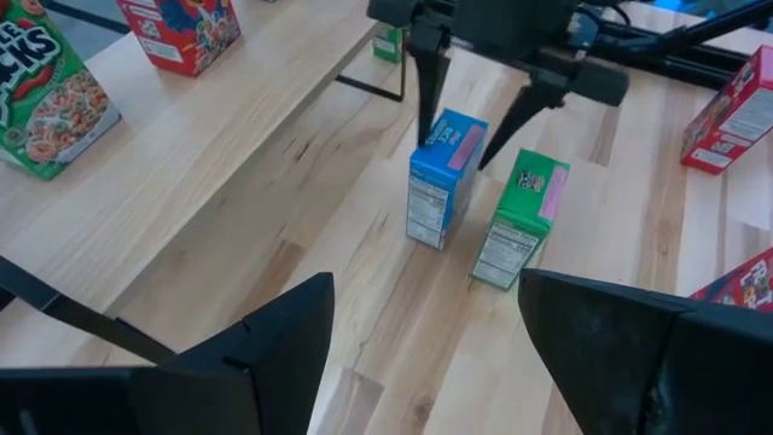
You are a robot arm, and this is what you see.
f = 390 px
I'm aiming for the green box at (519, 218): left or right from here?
Right.
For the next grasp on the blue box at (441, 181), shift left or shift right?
Right.
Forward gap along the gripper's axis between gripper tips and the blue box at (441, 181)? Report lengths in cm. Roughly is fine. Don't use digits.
Twenty-one centimetres.
